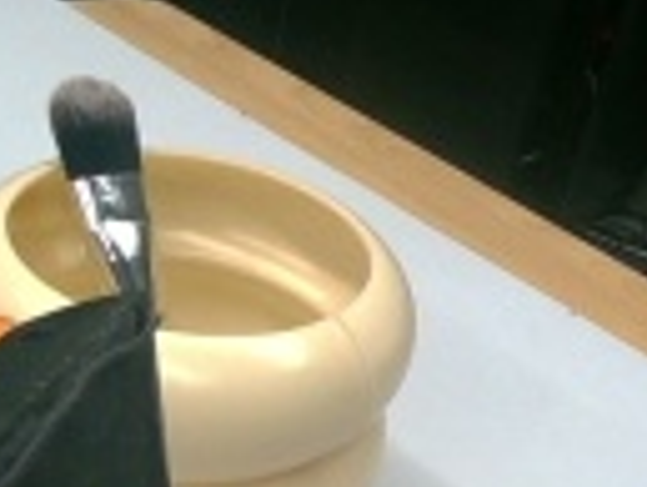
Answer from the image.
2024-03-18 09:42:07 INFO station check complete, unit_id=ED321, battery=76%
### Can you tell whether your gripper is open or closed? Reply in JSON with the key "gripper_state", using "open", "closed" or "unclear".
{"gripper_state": "unclear"}

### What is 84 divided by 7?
12

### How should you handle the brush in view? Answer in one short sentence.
Hold it gently below the bristles so they don't get bent or crushed.

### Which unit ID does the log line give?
ED321

### What's the camera depth reading for the surface at (x=569, y=97)? Tell me briefly.
Somewhere near 1.671 m.

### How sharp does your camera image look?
Rather soft and blurry

### Less than 0.5 m from the camera: is that where the spot located at (x=203, y=429) is? Answer yes or no.
Yes

